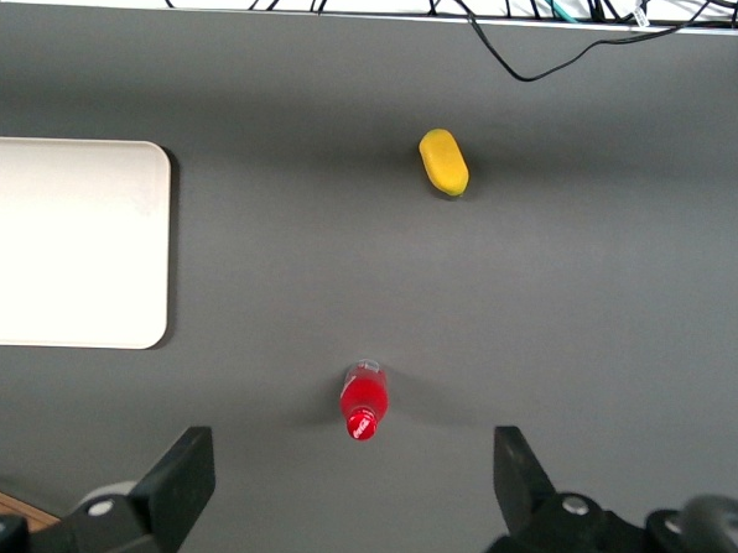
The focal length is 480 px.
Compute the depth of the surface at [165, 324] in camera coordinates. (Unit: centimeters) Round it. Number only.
62
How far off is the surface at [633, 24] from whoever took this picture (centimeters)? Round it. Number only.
62
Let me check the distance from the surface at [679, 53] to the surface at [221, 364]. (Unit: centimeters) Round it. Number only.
73
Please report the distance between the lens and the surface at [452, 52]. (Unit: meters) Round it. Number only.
0.62
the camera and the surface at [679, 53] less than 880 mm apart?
Yes
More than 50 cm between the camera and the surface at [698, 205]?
Yes
